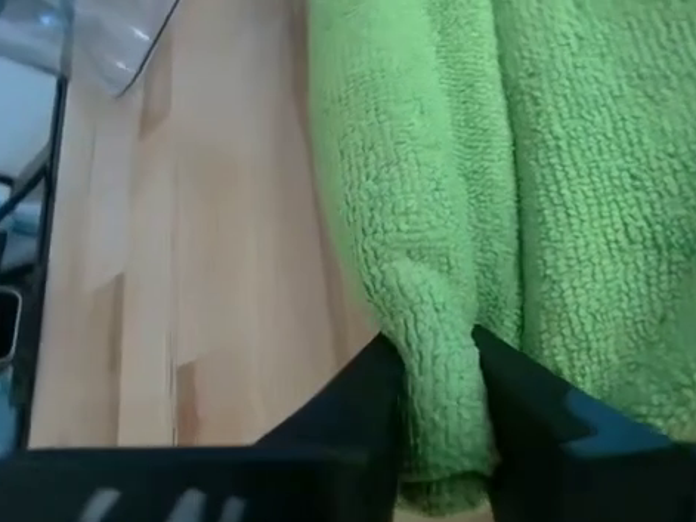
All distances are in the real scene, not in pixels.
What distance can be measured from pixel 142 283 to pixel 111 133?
9.6 cm

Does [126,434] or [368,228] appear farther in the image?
[126,434]

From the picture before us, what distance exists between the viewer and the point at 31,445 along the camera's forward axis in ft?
0.84

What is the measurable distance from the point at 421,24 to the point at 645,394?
110 mm

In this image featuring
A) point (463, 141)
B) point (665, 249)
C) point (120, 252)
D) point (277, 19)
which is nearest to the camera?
point (665, 249)

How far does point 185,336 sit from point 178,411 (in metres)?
0.03

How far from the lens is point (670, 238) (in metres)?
0.10

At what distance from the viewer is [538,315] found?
0.10 m

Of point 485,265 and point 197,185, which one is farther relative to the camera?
point 197,185

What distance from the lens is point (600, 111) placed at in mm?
110

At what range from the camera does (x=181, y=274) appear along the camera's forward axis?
0.19 m

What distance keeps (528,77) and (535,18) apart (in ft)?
0.05

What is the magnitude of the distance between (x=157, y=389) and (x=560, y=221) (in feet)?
0.52

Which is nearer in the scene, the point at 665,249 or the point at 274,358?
the point at 665,249

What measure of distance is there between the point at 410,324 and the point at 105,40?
269mm

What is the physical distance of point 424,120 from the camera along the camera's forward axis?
4.71 inches

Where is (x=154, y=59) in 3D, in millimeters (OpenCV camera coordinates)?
(-93, -97, 241)

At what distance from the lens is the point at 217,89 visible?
19.9 centimetres

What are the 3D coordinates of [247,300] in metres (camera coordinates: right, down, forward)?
(-0.033, 0.013, 0.163)

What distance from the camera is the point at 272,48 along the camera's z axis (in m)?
0.18

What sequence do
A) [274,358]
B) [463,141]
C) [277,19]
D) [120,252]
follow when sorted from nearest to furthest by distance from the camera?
1. [463,141]
2. [274,358]
3. [277,19]
4. [120,252]

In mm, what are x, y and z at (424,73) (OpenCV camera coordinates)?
(21, -50, 127)

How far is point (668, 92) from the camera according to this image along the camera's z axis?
102 mm
